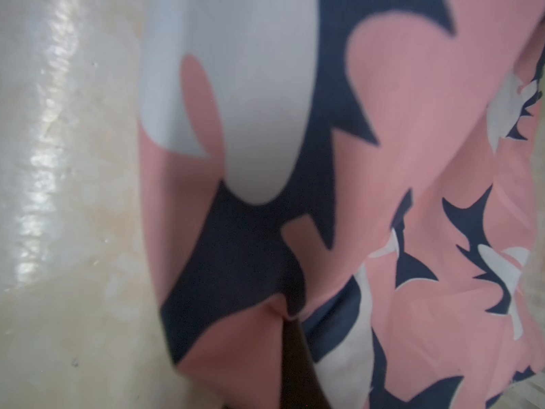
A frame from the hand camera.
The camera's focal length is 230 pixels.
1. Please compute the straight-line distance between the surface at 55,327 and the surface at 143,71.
approx. 9.3 cm
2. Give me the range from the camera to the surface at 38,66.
approx. 7.2 cm
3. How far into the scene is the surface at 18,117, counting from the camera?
approx. 7.1 cm
